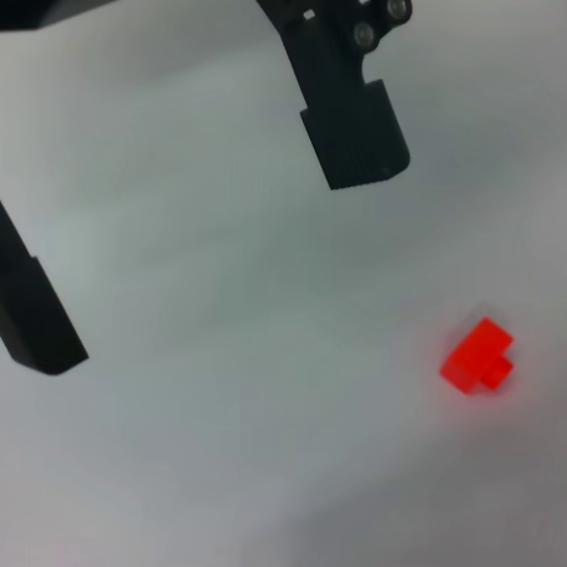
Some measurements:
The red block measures 2 cm across.
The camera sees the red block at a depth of 20 cm.
